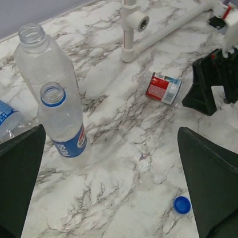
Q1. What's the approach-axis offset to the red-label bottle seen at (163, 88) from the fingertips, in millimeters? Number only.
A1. 261

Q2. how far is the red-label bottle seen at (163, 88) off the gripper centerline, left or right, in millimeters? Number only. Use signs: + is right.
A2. 100

